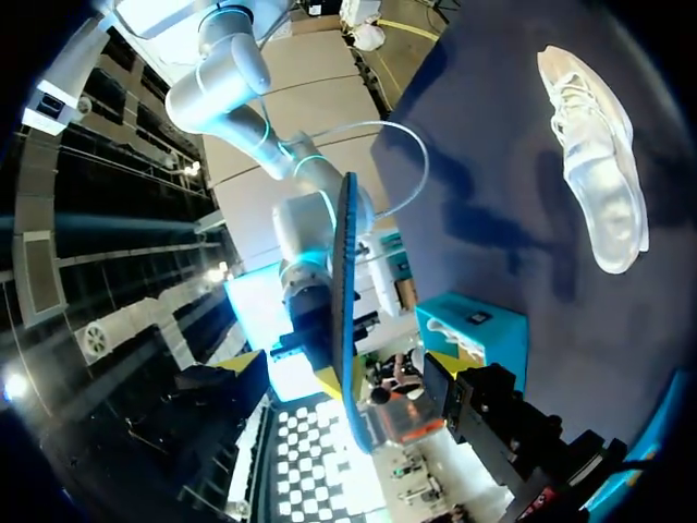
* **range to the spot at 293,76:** 1.76m
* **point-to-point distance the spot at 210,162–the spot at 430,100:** 2.10m
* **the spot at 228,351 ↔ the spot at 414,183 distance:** 7.27m
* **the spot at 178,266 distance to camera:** 5.03m
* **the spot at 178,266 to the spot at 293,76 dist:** 5.53m
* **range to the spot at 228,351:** 6.14m
